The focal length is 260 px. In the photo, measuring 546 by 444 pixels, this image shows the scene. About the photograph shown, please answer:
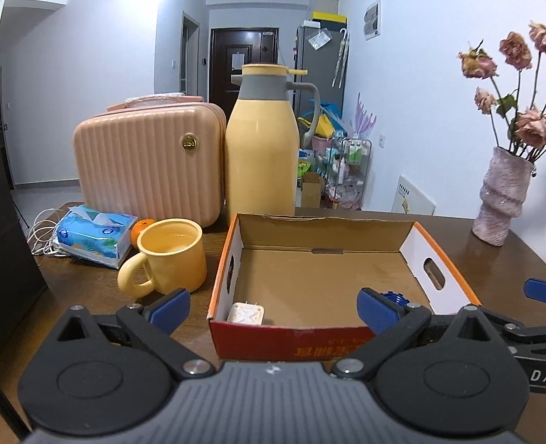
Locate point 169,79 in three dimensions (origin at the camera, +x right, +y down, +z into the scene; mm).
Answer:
(-1192, -1648, 2534)

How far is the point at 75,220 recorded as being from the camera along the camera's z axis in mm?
364

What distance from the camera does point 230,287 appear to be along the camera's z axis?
1.119ft

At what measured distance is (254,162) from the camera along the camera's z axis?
1.438 ft

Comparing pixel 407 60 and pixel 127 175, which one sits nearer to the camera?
pixel 127 175

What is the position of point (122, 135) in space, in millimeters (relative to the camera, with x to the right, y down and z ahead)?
(-265, -154, 391)

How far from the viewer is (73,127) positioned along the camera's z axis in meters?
2.293

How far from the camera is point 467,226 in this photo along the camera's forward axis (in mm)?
588

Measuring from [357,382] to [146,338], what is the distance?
6.3cm

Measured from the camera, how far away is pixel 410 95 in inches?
50.46

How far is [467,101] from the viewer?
0.803 meters

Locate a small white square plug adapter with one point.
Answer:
(245, 313)

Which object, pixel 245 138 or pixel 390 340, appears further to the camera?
pixel 245 138

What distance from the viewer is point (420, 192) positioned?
4.051 ft

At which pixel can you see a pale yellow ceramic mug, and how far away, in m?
(170, 258), 0.317 m

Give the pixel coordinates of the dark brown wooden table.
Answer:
(503, 265)

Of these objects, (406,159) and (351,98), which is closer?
(406,159)

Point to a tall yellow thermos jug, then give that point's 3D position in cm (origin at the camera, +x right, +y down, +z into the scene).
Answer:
(261, 146), at (-1.9, -12.6, 42.7)

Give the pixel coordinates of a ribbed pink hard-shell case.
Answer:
(149,167)

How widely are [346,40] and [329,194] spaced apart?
1.811m

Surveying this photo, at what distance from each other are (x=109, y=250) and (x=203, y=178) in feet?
0.669

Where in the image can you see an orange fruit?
(136, 231)

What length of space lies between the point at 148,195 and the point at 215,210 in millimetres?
132
